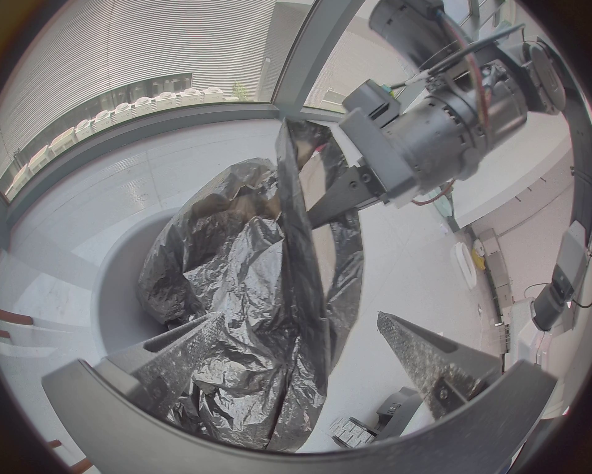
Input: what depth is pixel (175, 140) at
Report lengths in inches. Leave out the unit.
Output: 17.4
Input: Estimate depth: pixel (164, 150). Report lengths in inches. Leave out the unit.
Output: 16.2
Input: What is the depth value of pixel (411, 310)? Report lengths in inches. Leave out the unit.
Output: 22.4
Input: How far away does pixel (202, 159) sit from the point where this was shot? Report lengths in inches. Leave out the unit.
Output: 18.2
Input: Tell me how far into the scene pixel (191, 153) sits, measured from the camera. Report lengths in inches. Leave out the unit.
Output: 17.8
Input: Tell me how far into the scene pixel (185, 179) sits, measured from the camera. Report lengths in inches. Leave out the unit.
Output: 16.1
